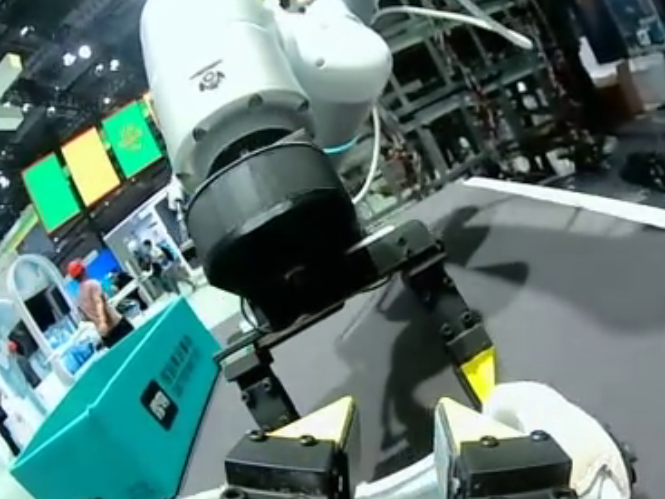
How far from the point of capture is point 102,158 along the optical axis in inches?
231.52

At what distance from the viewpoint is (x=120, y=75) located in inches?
215.29

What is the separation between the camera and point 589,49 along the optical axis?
2.253 meters

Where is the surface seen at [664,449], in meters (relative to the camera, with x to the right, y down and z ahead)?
(0.171, 0.110, 0.127)

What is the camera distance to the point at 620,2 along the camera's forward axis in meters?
1.259

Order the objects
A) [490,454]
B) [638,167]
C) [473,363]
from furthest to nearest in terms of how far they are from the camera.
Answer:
[638,167] → [473,363] → [490,454]

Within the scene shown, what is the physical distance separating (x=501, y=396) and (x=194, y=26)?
0.263 m

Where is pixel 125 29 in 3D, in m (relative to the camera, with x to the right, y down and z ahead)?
(-3.502, -3.406, 4.746)

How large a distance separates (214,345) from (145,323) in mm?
147

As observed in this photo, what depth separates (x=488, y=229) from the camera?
0.541 metres

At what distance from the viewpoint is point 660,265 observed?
0.244 m

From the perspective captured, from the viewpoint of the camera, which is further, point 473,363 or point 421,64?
point 421,64

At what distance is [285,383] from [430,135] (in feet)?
6.848

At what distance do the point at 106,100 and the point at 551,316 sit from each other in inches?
292.18

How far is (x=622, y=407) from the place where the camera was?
170 millimetres

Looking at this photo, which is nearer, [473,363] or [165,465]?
[473,363]

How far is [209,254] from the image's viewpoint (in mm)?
138

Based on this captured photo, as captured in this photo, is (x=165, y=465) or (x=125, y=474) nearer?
(x=125, y=474)

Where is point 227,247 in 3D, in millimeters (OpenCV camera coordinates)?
(-38, -1, 134)

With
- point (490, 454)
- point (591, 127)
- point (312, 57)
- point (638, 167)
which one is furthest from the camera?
point (591, 127)

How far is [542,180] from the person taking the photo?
8.431 ft

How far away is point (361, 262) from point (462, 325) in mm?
61

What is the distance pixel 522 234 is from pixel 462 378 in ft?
1.114
